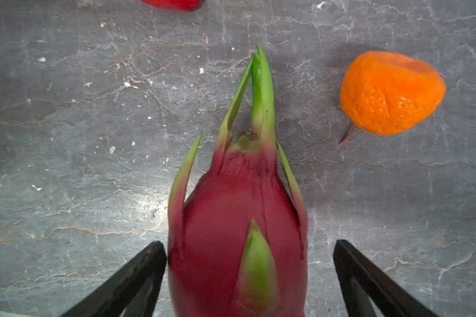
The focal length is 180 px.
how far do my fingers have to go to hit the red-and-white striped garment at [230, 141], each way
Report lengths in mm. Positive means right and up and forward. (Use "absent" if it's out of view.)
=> absent
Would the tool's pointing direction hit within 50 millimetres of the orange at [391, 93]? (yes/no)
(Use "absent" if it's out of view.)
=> no
